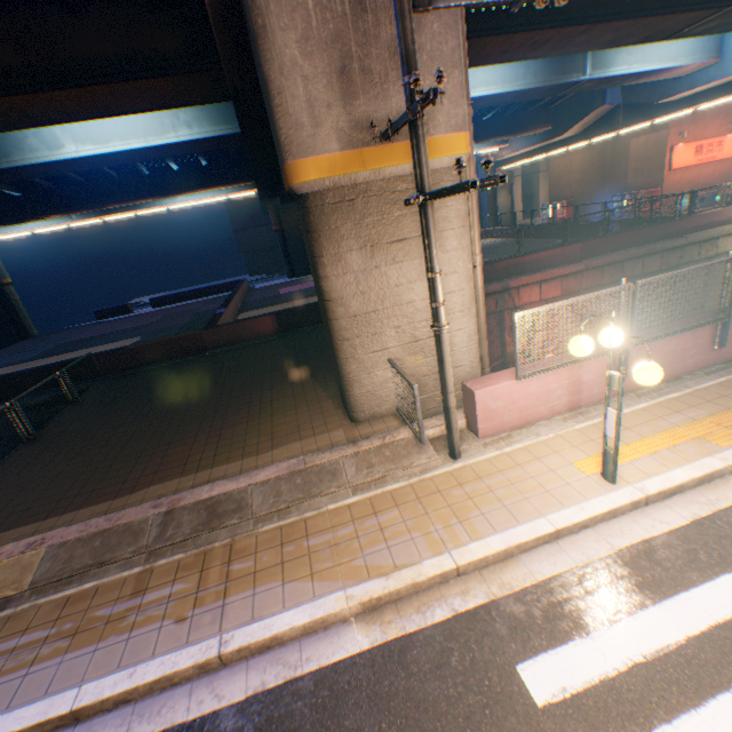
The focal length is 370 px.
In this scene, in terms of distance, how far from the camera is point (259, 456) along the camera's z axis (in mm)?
7172

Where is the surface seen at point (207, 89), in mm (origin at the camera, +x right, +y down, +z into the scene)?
(-4054, -7069, 9367)

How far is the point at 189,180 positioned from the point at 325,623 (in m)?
26.1

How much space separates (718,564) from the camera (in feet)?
13.4

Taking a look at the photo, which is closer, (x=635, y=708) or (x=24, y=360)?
(x=635, y=708)

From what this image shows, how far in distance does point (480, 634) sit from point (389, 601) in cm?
105

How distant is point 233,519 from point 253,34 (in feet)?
24.1

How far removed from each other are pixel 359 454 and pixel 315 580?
231cm

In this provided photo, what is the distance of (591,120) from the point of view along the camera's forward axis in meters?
25.0

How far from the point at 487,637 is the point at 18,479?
997 centimetres

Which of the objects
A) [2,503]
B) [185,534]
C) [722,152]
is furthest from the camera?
[722,152]

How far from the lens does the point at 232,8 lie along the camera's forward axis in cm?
598

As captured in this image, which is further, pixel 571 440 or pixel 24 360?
pixel 24 360

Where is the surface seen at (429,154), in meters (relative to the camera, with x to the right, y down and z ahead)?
(1.08, -3.60, 6.24)

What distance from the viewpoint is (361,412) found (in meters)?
7.59

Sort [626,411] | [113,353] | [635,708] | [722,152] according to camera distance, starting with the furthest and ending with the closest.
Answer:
[722,152]
[113,353]
[626,411]
[635,708]

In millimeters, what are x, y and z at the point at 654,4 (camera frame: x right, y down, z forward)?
(8174, -10246, 10359)

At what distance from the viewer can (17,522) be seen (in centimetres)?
665

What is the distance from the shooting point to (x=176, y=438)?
8562 millimetres

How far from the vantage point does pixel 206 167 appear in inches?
904

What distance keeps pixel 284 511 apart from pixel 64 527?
3793 millimetres

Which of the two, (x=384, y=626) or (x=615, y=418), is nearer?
(x=384, y=626)

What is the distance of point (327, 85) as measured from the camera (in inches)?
219
